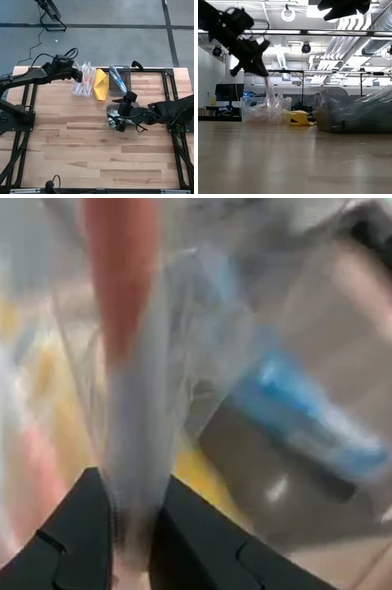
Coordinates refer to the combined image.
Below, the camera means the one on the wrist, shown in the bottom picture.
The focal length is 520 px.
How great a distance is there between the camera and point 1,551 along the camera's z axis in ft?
0.587

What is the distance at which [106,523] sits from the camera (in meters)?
0.077

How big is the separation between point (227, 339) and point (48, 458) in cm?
18.2

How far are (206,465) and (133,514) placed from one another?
10.07 inches

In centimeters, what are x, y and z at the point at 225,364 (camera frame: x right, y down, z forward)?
(1.8, -1.9, 35.3)

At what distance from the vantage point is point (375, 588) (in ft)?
1.219

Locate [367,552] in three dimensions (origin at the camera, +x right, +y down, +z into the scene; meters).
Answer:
(0.115, 0.110, 0.385)

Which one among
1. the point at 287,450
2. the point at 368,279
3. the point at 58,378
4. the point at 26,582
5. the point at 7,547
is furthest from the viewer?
the point at 368,279

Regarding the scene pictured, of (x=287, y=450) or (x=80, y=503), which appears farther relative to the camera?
(x=287, y=450)

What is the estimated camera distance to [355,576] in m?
0.368

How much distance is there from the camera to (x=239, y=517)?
1.102ft

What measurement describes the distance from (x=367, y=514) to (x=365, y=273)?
0.289 meters

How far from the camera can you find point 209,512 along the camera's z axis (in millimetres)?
85

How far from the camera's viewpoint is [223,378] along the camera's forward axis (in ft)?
1.147

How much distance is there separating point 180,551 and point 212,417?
283mm

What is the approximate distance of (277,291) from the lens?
490mm

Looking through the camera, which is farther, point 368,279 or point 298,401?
point 368,279
